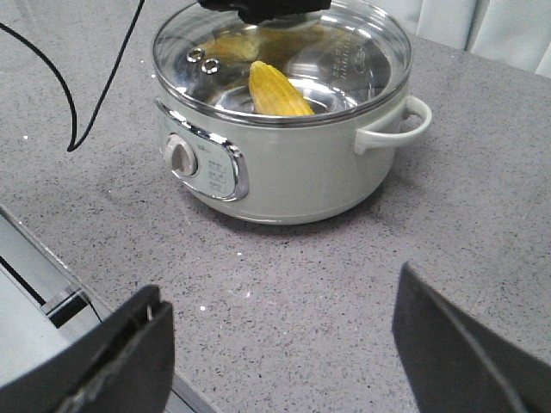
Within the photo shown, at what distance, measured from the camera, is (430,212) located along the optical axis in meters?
0.441

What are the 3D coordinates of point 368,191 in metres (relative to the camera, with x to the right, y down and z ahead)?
(0.093, -0.005, 0.409)

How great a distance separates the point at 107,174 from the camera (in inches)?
18.96

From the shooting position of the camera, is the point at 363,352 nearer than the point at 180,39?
Yes

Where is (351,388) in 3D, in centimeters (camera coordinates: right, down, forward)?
(5.9, 14.3, 31.8)

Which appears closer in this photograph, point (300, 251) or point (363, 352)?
point (363, 352)

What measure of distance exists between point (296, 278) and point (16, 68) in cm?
55.5

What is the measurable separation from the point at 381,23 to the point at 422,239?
21.9 cm

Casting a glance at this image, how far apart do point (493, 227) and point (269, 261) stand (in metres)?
0.227

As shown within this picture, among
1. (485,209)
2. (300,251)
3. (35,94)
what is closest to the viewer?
(300,251)

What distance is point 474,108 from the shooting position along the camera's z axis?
570 mm

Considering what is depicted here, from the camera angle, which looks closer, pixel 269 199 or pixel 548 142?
pixel 269 199

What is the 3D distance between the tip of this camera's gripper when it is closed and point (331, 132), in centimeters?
23.2

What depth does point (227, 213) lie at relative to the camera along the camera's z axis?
40.1 centimetres

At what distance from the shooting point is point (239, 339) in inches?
13.55

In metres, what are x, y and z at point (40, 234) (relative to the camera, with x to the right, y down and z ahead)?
(-0.229, 0.037, 0.421)

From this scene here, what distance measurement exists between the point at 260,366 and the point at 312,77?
0.327m

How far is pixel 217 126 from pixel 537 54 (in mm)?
542

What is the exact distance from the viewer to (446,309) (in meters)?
0.093

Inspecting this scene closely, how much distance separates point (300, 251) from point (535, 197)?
263mm

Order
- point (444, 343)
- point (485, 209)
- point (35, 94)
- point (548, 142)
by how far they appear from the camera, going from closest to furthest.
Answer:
point (444, 343) < point (485, 209) < point (548, 142) < point (35, 94)

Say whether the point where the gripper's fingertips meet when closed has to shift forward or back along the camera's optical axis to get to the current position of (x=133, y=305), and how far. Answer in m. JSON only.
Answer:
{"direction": "back", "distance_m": 0.018}

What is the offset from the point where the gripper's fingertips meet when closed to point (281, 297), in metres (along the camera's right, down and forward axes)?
(0.005, 0.056, 0.254)

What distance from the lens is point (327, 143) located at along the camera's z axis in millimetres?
335

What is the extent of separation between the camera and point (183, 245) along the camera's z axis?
1.345 feet

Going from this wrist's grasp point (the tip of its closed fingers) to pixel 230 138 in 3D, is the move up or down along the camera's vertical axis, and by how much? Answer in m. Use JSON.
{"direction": "up", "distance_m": 0.078}

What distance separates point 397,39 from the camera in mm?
407
